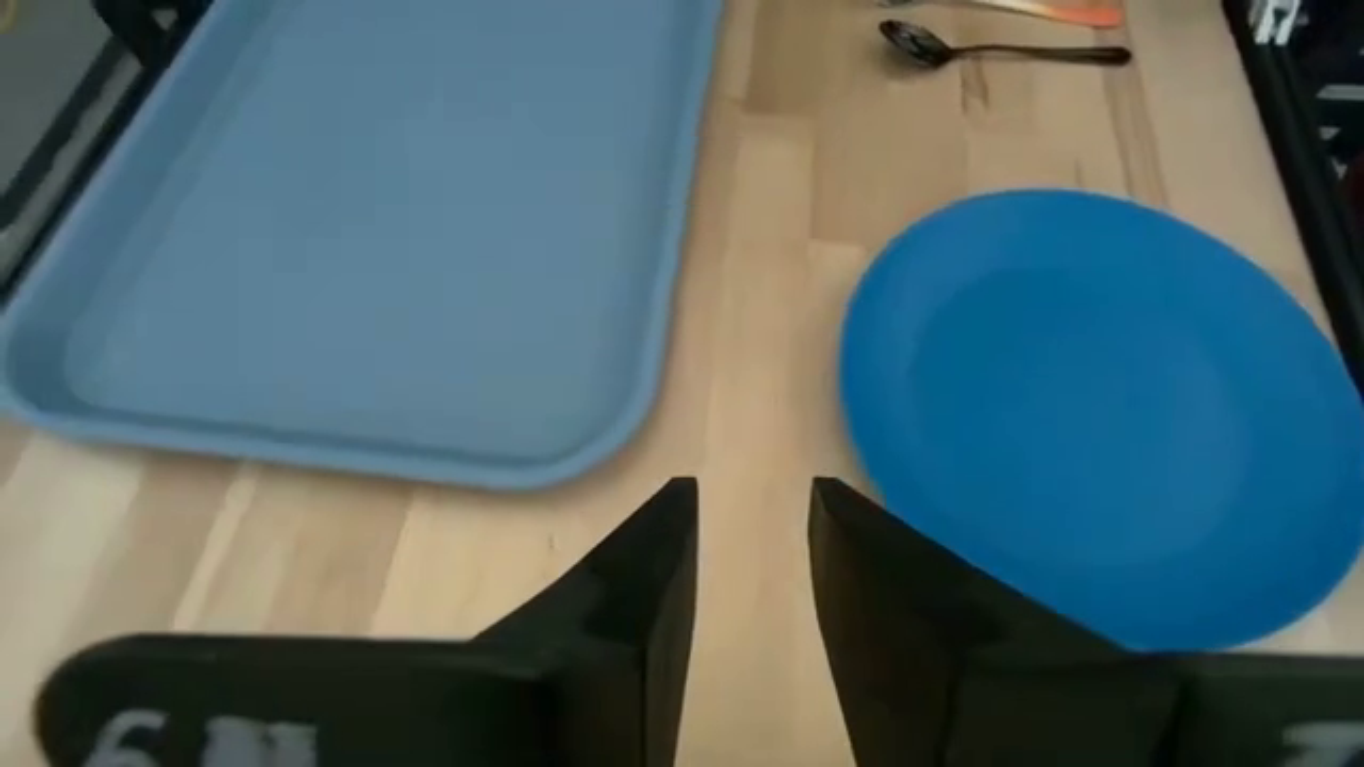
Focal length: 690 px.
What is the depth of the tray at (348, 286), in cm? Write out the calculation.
Actual size ≈ 35.9 cm
Edge pixels: (91, 182), (679, 253)
Size in pixels = sqrt((679 - 91)^2 + (253 - 182)^2) = 592 px
Distance from the camera = focal length * actual size / size in pixels = 690 * 35.9 / 592 = 41.8 cm
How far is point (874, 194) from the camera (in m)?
0.430
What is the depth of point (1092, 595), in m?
0.308
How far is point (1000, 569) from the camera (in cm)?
31.3
